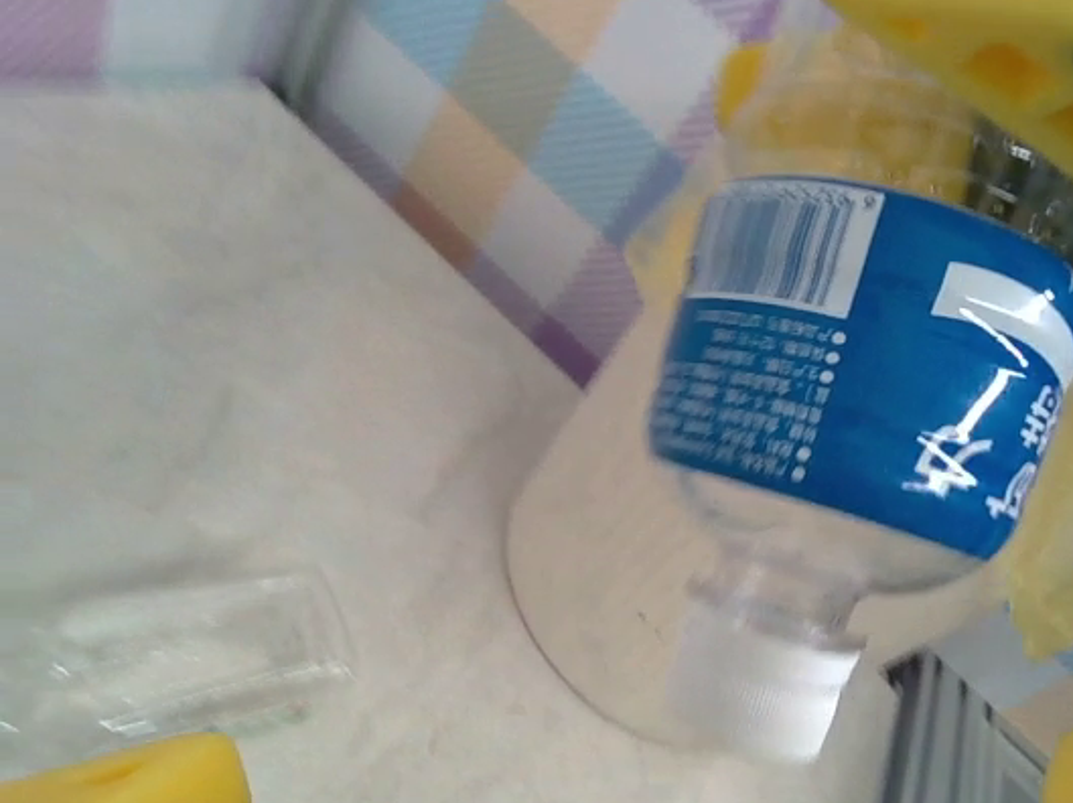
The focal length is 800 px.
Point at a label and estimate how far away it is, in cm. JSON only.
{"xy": [877, 345], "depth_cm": 11.1}
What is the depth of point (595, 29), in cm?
57.9
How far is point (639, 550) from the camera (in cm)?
38.0
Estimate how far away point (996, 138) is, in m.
0.111
